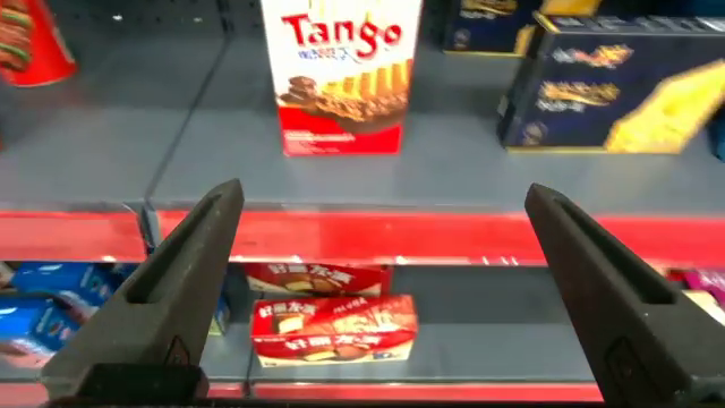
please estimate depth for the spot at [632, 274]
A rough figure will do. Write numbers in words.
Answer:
eight centimetres
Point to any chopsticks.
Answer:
not found
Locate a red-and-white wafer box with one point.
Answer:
[339, 74]
